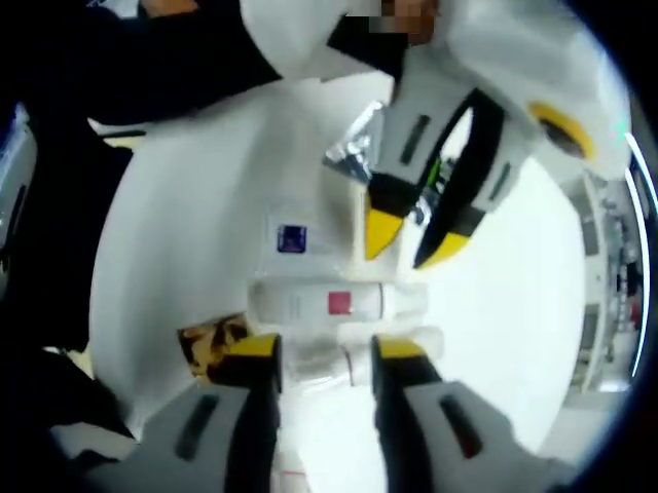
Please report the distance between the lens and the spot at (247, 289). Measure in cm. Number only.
15.0
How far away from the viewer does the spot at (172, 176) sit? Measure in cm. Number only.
15.5
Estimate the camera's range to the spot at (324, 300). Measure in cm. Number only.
13.1
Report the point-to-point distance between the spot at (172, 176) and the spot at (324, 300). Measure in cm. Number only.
17.4
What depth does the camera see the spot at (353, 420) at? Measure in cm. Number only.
13.9
